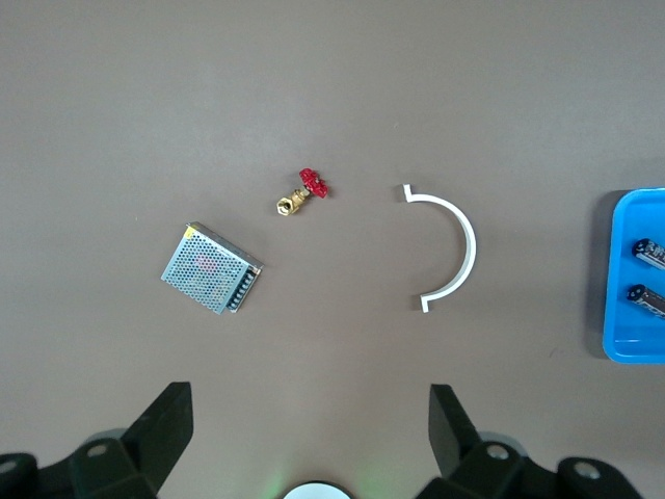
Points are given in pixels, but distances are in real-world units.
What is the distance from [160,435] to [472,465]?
0.301 ft

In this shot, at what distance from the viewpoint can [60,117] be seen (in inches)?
24.73

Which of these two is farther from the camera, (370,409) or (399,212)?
(370,409)

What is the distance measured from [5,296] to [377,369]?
2.145 feet

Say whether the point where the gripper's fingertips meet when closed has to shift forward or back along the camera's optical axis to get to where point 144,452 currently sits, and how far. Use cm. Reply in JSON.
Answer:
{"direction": "back", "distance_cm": 4.8}

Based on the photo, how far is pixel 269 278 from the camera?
0.66m

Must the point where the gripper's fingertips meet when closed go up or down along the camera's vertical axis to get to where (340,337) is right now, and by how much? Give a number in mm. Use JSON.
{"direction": "down", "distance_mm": 75}

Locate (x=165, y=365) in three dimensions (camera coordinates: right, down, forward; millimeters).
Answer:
(-296, 194, 698)

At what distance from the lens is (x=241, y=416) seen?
2.317 ft

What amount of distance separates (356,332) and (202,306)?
0.858 feet

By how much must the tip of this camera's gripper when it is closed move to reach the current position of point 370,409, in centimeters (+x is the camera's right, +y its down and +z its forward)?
(6.9, 20.3, 52.2)

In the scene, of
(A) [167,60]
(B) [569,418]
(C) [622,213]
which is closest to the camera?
(C) [622,213]

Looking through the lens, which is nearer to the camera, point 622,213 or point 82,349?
point 622,213

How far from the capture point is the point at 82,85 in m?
0.62

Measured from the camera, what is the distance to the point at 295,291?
2.154ft

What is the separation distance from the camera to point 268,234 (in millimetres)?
641

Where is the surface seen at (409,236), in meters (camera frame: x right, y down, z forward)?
(0.115, -0.027, 0.626)

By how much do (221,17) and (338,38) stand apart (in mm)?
174

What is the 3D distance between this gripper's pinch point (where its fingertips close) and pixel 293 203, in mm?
459

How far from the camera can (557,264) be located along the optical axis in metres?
0.62

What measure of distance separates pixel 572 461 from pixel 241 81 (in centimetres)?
62.1

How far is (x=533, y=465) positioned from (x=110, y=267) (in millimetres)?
709

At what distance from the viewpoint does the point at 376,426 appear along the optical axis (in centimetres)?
69.2

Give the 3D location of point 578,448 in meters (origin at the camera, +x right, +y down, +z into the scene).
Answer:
(0.409, 0.329, 0.674)

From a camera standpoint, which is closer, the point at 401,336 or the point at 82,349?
the point at 401,336

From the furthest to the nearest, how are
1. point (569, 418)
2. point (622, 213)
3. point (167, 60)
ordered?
point (569, 418) → point (167, 60) → point (622, 213)

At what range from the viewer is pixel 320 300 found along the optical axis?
2.153 feet
